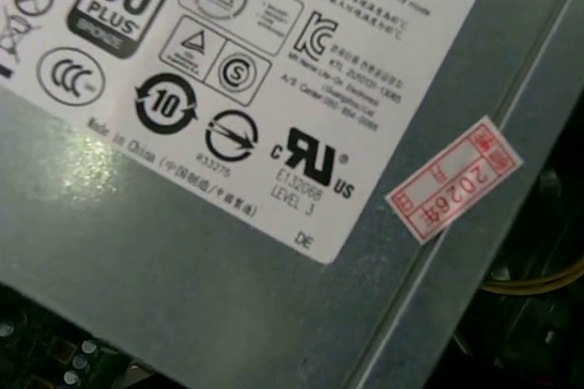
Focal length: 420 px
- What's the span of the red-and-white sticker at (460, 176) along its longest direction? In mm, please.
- 15 mm
